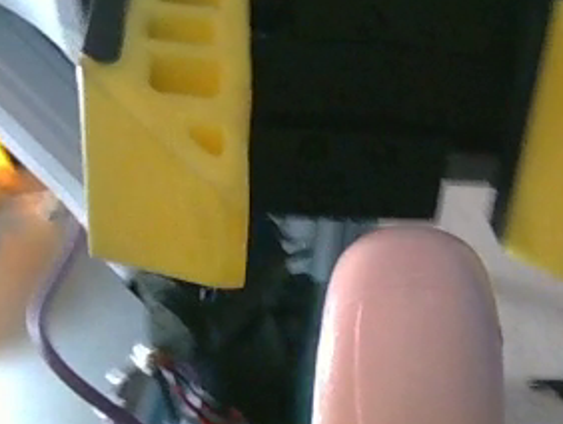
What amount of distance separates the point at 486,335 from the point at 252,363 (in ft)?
1.410

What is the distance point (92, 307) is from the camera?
0.688 m

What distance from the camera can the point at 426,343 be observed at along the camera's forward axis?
0.248 ft

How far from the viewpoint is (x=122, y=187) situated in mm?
123

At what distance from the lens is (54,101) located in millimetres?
409

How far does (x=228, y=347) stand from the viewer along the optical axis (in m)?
0.483

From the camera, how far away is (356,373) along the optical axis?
76 millimetres

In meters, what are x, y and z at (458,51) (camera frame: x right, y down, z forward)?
(0.039, -0.036, 0.171)

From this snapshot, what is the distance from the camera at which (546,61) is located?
152 mm

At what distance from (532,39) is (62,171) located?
1.014 feet

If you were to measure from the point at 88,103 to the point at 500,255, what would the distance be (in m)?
0.499

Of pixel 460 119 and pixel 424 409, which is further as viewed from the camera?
pixel 460 119

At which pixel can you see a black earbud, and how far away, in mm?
(554, 389), 469 mm

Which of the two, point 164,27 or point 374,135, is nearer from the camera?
point 164,27

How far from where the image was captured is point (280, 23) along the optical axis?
171 millimetres

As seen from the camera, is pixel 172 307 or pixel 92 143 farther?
pixel 172 307

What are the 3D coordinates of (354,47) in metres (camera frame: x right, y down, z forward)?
(0.016, -0.036, 0.172)

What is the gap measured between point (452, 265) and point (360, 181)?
105 mm
